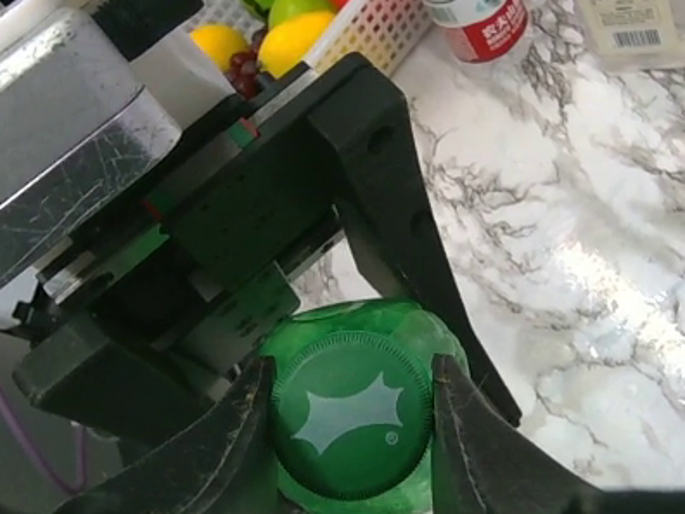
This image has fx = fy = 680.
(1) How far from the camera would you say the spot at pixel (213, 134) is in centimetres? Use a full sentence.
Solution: The spot at pixel (213, 134) appears at a camera distance of 16.1 centimetres.
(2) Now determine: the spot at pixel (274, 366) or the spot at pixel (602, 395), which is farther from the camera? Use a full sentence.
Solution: Out of the spot at pixel (274, 366) and the spot at pixel (602, 395), the one further from the camera is the spot at pixel (602, 395).
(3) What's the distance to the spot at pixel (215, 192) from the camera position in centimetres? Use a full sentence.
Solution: The depth of the spot at pixel (215, 192) is 15.8 centimetres.
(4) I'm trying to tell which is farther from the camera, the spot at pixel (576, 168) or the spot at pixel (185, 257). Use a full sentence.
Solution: Between the spot at pixel (576, 168) and the spot at pixel (185, 257), the one lying at greater depth is the spot at pixel (576, 168).
